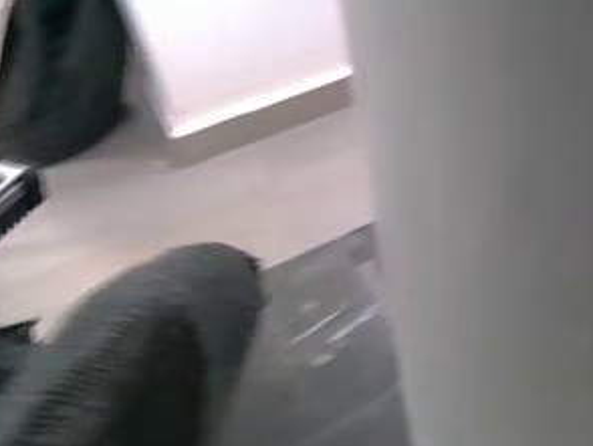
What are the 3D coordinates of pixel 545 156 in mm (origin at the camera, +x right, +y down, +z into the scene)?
(13, -3, 40)

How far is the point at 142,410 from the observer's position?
73 mm

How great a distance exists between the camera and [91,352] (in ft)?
0.24

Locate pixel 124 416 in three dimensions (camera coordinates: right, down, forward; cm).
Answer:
(-1.3, 1.5, 7.0)

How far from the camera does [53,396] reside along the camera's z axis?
0.07m

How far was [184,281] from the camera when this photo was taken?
0.273ft

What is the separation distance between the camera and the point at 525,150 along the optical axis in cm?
4.1

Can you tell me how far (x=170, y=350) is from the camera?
0.257 feet

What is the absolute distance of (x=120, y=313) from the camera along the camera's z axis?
77 mm

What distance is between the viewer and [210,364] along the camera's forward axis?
0.08 meters

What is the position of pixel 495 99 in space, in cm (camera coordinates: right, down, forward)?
(1.0, -0.6, 4.0)

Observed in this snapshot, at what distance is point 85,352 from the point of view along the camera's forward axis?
0.238 ft
